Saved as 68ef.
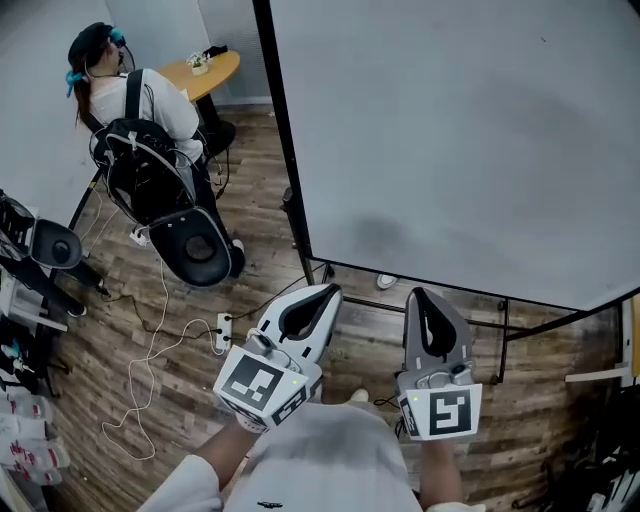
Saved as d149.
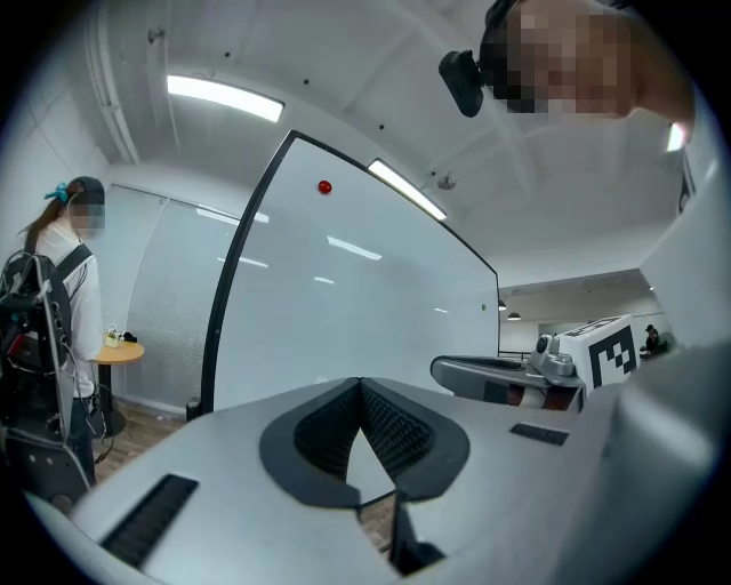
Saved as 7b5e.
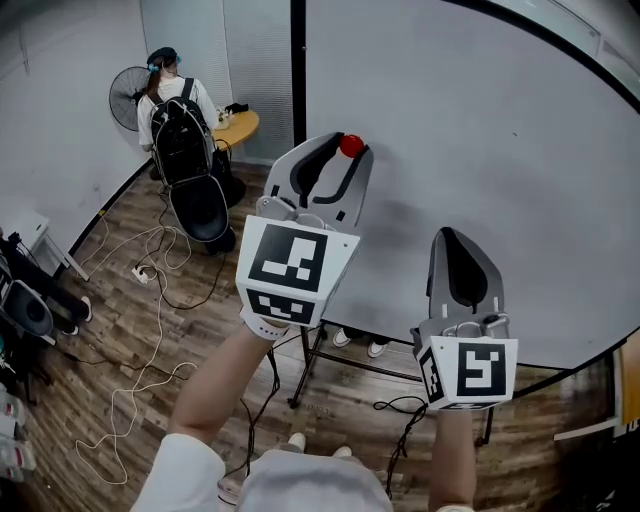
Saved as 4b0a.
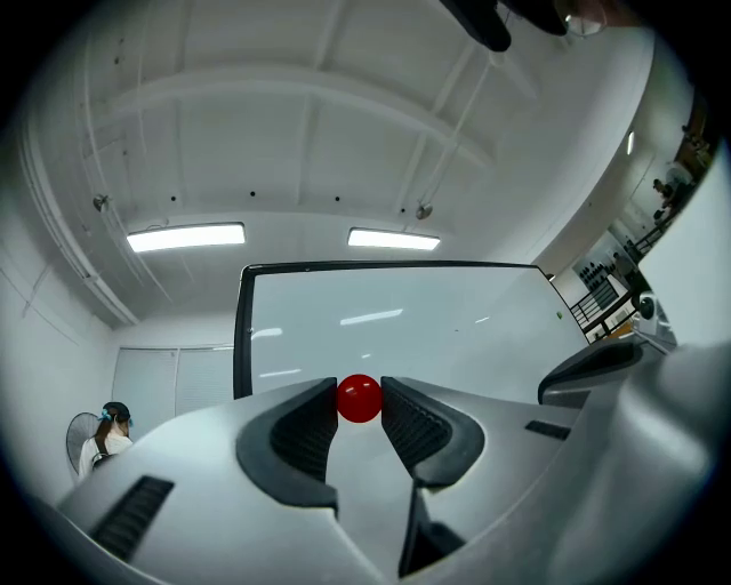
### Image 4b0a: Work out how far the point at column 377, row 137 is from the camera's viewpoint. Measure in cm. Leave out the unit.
164.5

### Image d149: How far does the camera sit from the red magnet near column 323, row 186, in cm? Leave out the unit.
33.3

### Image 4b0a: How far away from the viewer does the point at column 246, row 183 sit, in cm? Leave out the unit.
152.4

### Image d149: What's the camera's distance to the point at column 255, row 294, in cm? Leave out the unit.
24.6

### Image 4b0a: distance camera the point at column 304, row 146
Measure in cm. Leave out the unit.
146.9

